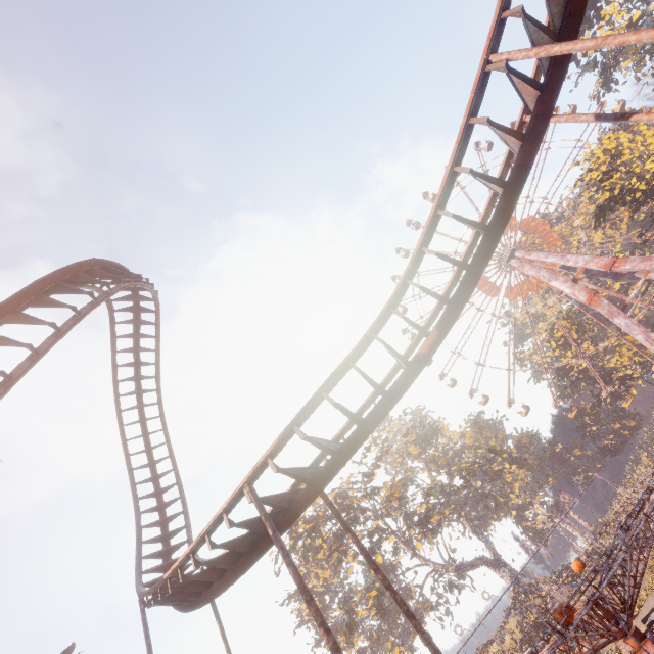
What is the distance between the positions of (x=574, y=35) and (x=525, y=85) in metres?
1.17

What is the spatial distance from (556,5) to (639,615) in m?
34.4

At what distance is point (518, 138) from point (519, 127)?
5.25ft

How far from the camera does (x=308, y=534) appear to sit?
3612cm

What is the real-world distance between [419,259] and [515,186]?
7.66ft

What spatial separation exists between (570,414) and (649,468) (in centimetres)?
2298

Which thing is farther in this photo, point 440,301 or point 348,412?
point 440,301

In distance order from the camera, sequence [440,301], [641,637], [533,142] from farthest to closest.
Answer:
1. [641,637]
2. [440,301]
3. [533,142]

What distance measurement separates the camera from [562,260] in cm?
4175

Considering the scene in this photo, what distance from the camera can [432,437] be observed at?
56.6 m

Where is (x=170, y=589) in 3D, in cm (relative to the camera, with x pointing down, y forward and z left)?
(723, 902, 433)

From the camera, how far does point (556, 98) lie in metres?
6.30

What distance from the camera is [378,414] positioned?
7465 mm

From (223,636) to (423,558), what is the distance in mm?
36351

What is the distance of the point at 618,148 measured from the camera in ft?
91.2

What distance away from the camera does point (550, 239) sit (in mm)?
46375

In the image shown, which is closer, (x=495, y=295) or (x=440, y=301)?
(x=440, y=301)

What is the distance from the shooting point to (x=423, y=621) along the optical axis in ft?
127

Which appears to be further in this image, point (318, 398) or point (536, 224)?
point (536, 224)

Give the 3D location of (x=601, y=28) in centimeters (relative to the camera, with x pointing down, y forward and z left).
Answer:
(-2971, 3250, -2727)

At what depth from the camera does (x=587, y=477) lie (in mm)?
58500

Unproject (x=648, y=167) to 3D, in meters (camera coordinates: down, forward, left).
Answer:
(-13.31, 27.22, -26.75)

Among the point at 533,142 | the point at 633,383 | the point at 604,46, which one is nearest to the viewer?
the point at 604,46
